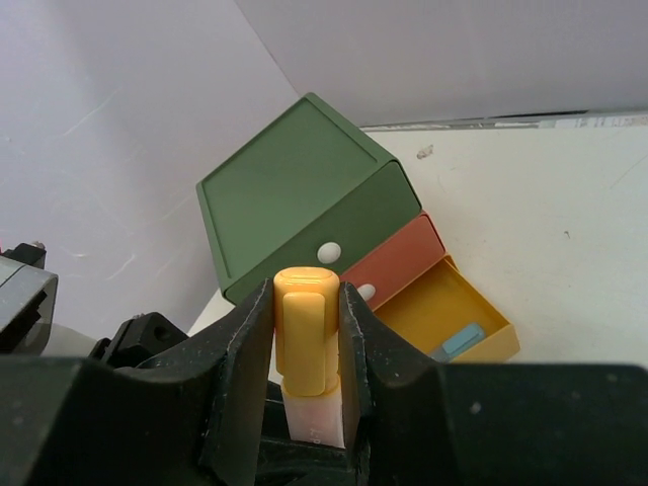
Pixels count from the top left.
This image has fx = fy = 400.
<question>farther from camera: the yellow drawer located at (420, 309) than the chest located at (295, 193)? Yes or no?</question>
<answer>yes</answer>
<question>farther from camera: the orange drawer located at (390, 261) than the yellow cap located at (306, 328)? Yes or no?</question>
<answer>yes</answer>
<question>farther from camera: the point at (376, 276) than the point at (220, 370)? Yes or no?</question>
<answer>yes</answer>
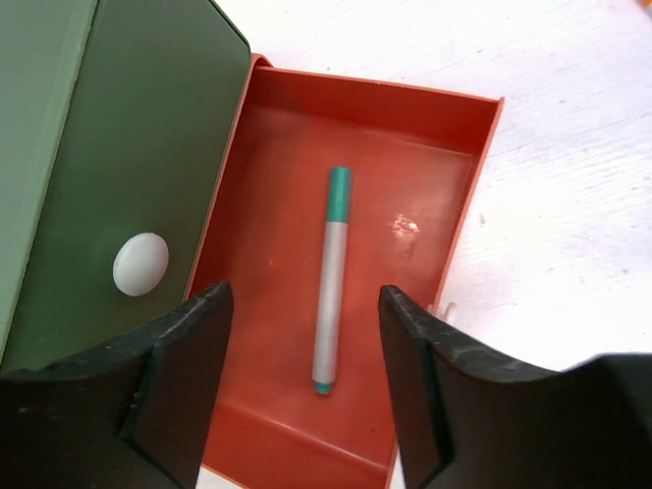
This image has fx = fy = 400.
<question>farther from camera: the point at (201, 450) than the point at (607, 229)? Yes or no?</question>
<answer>no</answer>
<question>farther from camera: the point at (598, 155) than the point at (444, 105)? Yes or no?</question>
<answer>yes</answer>
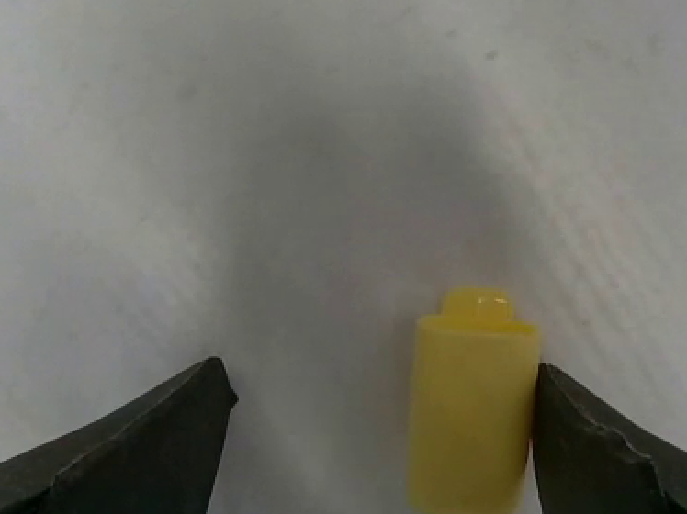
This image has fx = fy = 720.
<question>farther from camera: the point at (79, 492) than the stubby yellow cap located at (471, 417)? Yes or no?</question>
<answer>no</answer>
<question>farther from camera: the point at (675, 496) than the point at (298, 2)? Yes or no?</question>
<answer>no</answer>
